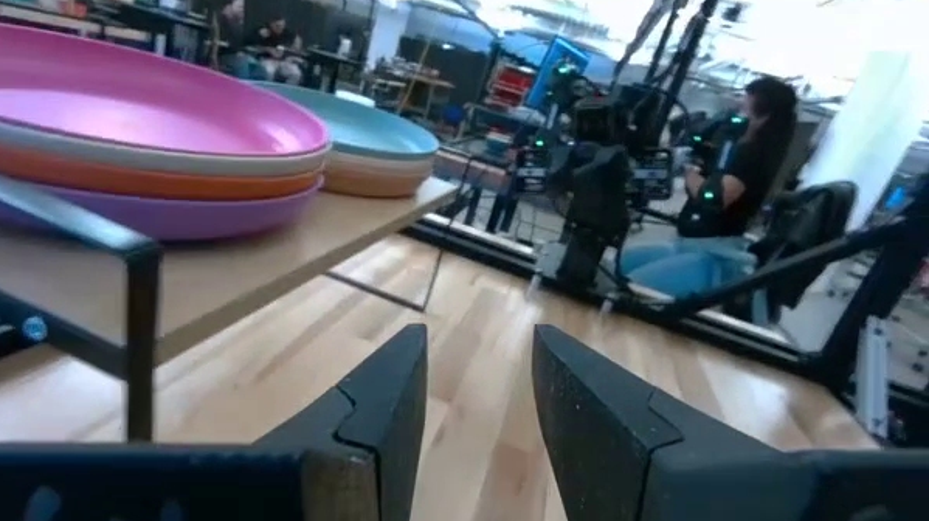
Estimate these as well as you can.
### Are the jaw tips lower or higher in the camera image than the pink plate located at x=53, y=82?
Lower

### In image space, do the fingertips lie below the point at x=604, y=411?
No

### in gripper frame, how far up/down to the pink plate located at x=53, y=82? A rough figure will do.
0.05 metres up

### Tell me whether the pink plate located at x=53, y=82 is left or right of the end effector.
Left

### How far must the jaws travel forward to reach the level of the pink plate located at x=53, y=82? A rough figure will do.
Approx. 0.19 metres

